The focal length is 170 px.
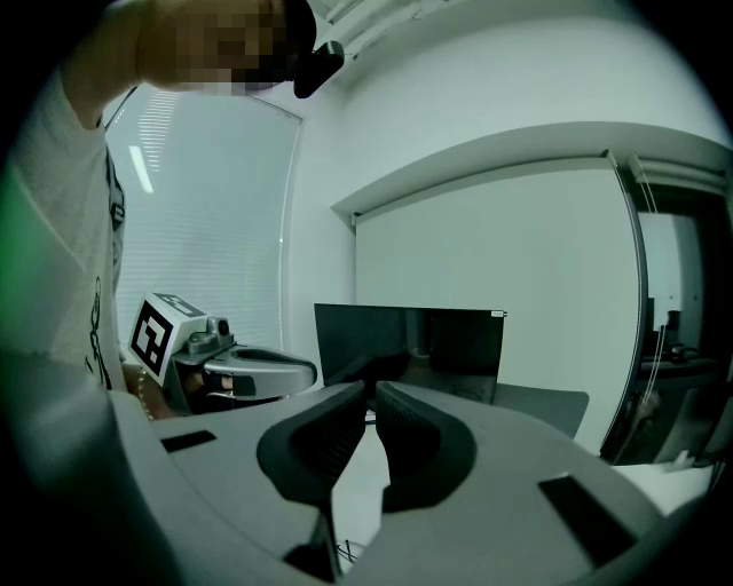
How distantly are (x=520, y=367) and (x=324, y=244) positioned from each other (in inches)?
44.91

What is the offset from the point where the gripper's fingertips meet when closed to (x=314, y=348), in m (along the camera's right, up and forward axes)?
(-0.309, -0.268, 0.859)

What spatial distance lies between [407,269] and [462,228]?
315 mm

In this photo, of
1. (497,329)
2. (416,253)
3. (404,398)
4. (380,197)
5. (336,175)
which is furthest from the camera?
(336,175)

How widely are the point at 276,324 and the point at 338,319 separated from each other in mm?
446

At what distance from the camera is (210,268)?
0.613 m

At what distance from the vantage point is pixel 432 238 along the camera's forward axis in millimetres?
745

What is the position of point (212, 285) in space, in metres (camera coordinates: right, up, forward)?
(-0.698, 0.037, 0.622)

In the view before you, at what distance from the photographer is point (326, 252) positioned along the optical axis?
103.5cm

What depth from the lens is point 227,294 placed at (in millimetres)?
671

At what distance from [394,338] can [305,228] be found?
0.816m

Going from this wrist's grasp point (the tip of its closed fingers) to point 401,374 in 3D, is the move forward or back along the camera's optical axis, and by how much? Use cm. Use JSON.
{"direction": "forward", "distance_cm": 34.9}

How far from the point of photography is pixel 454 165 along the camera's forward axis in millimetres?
598

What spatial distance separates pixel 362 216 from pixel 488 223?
726 millimetres

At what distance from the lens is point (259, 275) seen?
781 mm

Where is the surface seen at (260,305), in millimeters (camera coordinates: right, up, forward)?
(-538, -56, 783)

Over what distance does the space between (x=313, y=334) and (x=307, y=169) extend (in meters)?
1.020

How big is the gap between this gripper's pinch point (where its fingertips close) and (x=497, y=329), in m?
0.332

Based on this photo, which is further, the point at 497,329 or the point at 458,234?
the point at 458,234

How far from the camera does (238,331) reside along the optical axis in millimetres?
704

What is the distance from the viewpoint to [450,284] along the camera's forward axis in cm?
69.1

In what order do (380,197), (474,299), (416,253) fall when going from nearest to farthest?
(474,299) → (416,253) → (380,197)

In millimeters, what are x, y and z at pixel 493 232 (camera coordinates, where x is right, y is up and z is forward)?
(483, 237, 569)

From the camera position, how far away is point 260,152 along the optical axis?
720 millimetres

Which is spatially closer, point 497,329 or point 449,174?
point 497,329

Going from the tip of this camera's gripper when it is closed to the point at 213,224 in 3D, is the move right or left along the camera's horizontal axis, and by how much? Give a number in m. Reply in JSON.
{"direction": "left", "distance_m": 0.704}

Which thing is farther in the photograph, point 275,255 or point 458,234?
point 275,255
